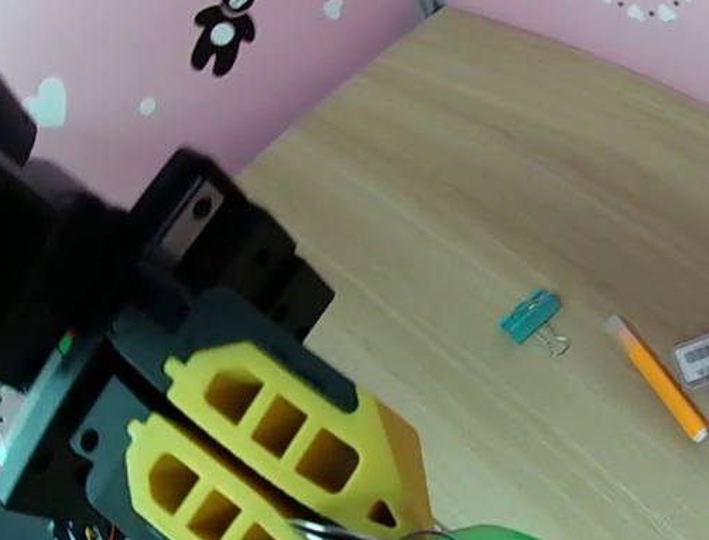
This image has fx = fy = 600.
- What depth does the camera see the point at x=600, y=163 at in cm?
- roughly 58.9 centimeters
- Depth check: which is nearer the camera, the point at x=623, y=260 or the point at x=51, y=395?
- the point at x=51, y=395
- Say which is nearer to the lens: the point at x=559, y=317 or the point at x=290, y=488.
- the point at x=290, y=488
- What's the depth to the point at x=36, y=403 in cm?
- roughly 12.4 centimeters
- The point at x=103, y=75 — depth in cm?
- roughly 69.6 centimeters
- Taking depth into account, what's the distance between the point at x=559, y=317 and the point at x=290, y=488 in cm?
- roughly 44.2 centimeters
